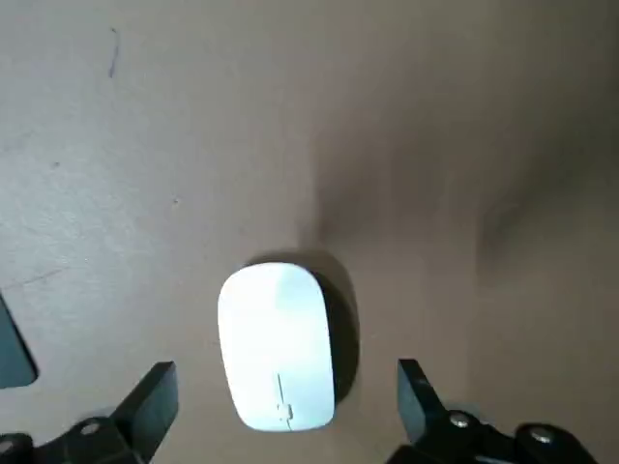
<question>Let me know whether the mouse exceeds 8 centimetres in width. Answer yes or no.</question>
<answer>no</answer>
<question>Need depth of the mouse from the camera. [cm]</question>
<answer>19.9 centimetres</answer>
